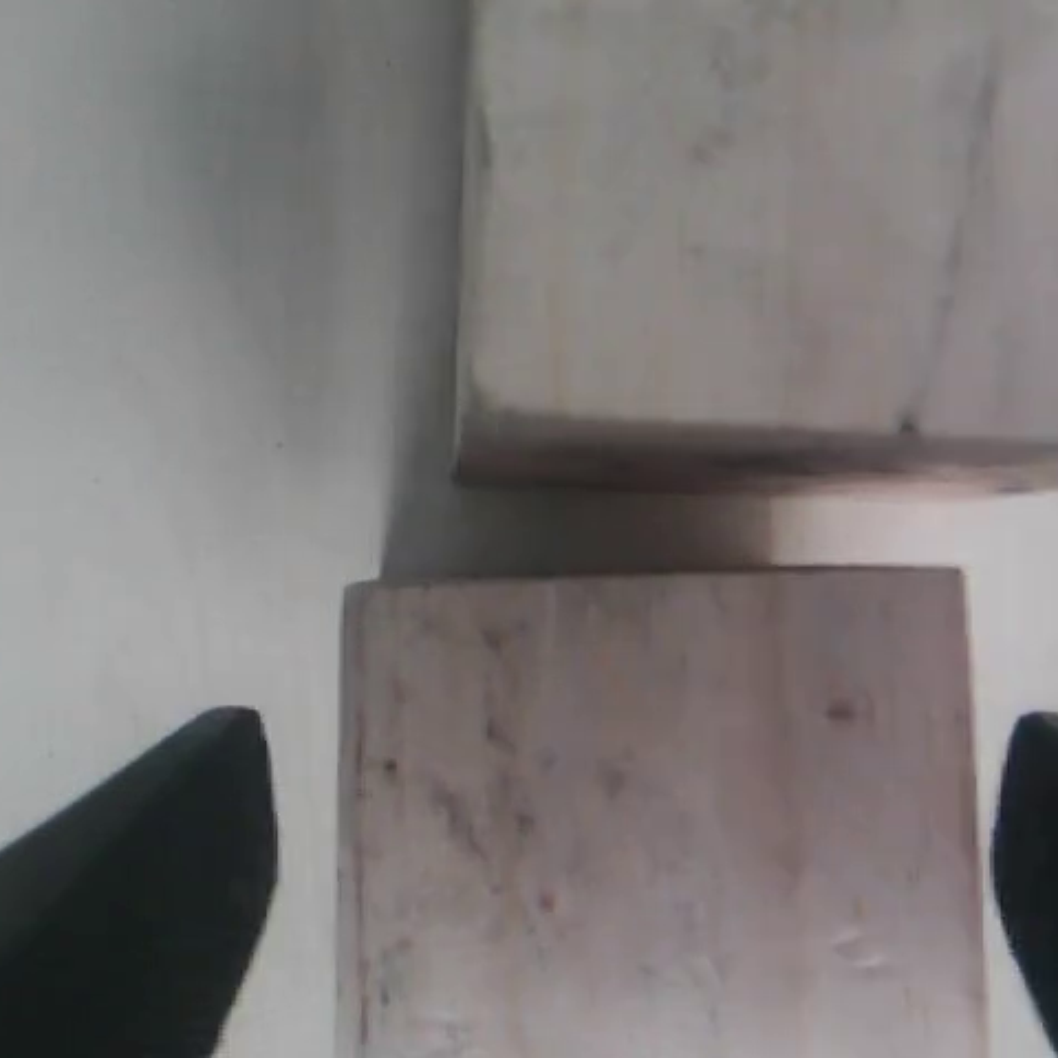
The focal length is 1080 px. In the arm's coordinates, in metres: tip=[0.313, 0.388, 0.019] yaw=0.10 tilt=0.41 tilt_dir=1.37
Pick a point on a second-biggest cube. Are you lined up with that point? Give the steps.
Second-biggest cube: pixel (651, 816)
Where the gripper would land: (629, 775)
Error right in the image ~ -0.002 m
Error up in the image ~ 0.001 m
Image right, in the arm's axes = (cos(yaw), sin(yaw)) = (cos(0.10), sin(0.10)) = (0.995, 0.100)
Image up, in the arm's axes = (-sin(yaw), cos(yaw)) = (-0.100, 0.995)
Move = error right * image right + error up * image up = -0.002 * (0.995, 0.100) + 0.001 * (-0.100, 0.995) = (-0.002, 0.001) m
Target = tip + move = (0.313, 0.388) + (-0.002, 0.001) = (0.311, 0.389) m
Distance to move = sqrt((-0.002)**2 + 0.001**2) = 0.002 m
Lined up (within 0.02 m)? 0.002 < 0.02, so yes
